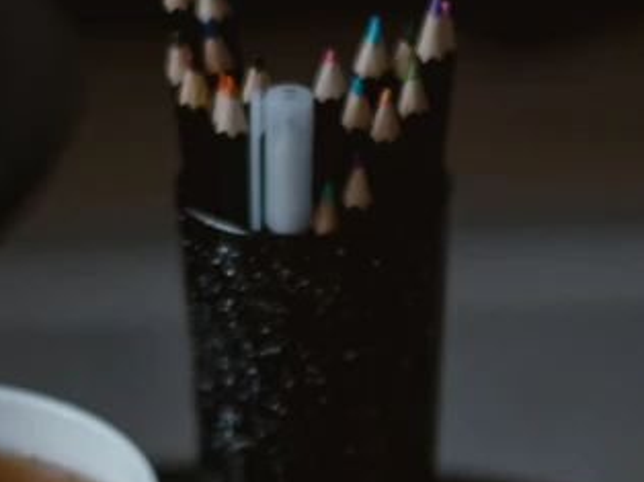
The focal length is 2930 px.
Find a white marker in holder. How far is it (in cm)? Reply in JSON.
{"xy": [288, 158], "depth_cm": 53.7}
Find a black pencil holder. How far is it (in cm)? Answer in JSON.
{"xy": [323, 478], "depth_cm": 56.7}
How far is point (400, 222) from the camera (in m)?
0.55
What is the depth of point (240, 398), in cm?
56.2
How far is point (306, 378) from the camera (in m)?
0.55
